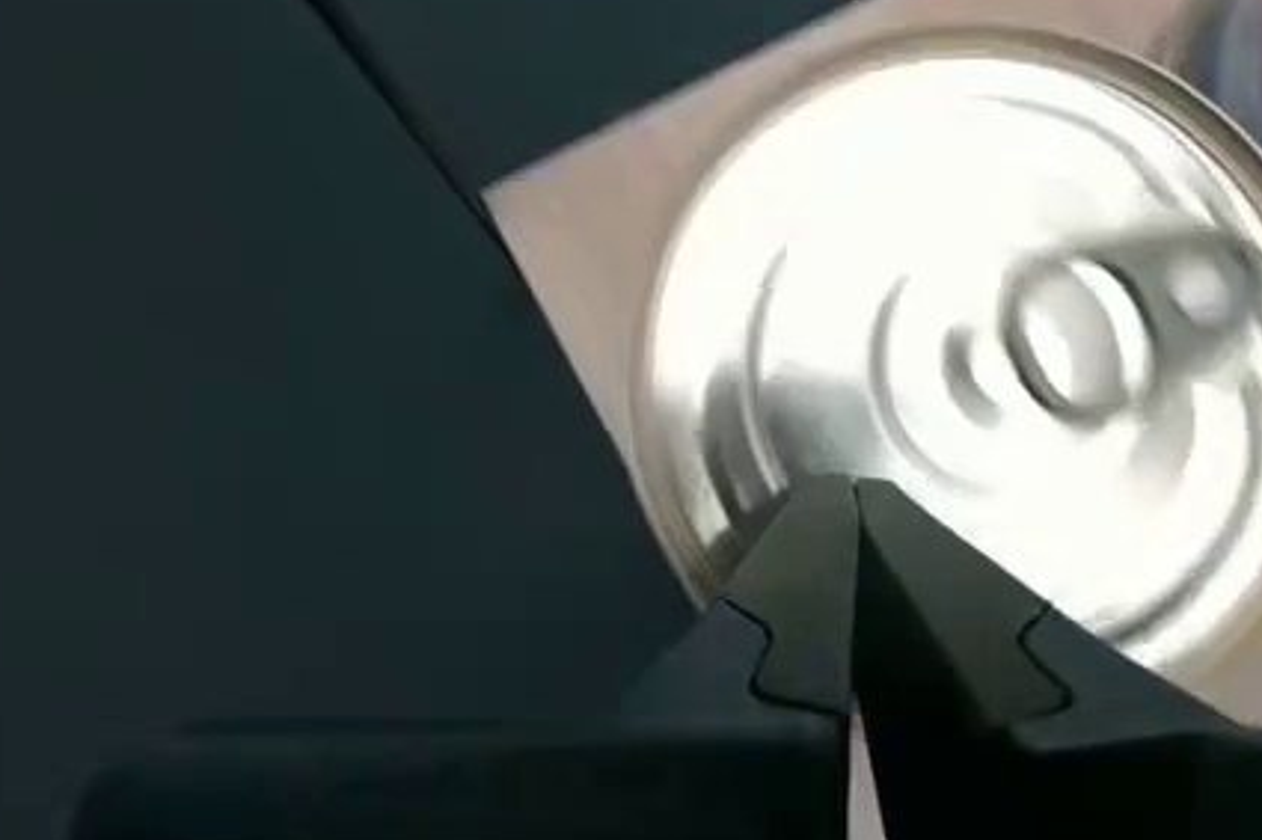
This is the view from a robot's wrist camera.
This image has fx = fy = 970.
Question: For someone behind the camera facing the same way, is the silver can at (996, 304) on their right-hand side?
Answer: yes

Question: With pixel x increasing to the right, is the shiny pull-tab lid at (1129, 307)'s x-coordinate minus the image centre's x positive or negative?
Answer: positive

